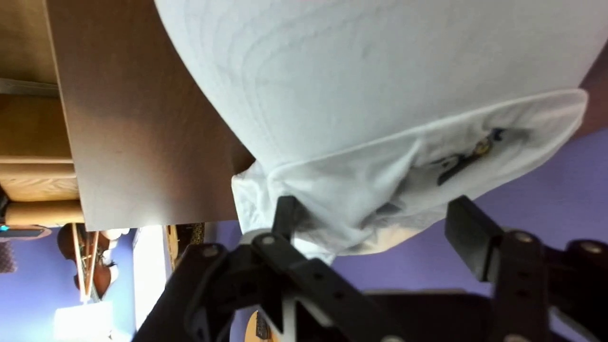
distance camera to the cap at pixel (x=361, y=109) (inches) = 4
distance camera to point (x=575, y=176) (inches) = 13
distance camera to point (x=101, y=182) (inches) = 8
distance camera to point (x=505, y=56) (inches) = 4
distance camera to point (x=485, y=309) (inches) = 4
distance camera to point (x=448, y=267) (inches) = 18
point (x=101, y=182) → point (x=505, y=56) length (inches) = 8
